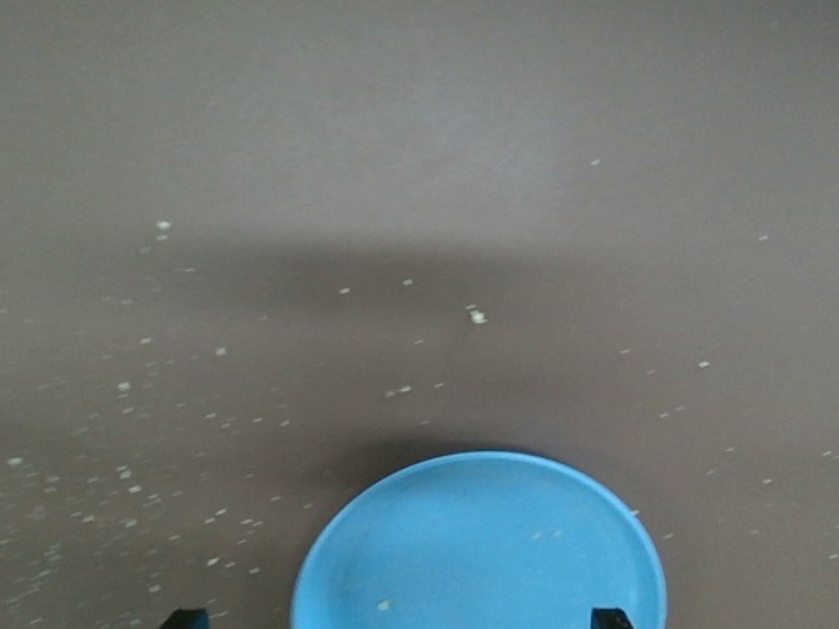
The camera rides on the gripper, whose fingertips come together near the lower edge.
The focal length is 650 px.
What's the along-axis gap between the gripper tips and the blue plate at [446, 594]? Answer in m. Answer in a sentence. The along-axis distance from the fingertips to the blue plate works out to 0.186 metres.
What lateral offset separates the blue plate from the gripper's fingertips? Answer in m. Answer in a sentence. To line the gripper up with the blue plate, it needs to move 0.012 metres right.
